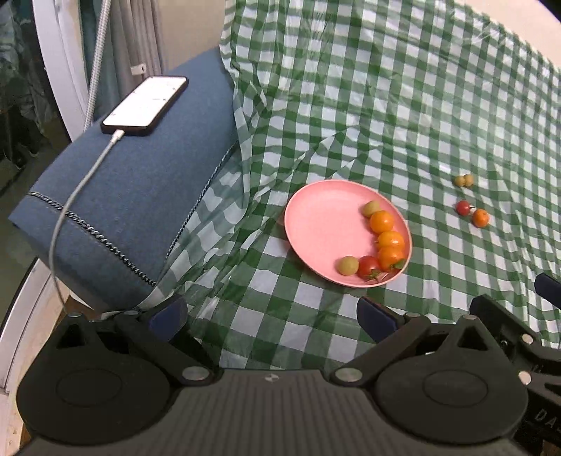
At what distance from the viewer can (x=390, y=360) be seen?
0.209ft

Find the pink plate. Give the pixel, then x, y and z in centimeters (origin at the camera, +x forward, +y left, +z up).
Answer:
(316, 225), at (38.5, -6.3, 1.4)

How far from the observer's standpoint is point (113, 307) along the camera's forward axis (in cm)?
22.9

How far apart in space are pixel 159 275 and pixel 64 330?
21.0 centimetres

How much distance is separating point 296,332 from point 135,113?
33.5 centimetres

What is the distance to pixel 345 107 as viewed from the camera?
55.2cm

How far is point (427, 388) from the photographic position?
0.155 feet

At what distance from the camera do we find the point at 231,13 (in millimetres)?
445

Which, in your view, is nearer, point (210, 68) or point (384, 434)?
point (384, 434)

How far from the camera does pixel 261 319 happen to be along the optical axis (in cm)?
29.9

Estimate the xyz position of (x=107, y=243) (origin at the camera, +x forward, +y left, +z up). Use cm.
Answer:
(20.3, 15.1, -0.9)

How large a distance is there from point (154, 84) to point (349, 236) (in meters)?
0.382

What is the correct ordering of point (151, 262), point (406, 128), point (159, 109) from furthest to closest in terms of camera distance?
point (406, 128) > point (159, 109) > point (151, 262)

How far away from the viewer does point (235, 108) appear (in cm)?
40.0

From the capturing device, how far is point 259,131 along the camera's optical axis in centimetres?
51.0

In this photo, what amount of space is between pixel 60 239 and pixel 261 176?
332mm

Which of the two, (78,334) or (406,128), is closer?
(78,334)

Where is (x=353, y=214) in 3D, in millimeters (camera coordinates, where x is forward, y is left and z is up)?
(405, -128, 32)
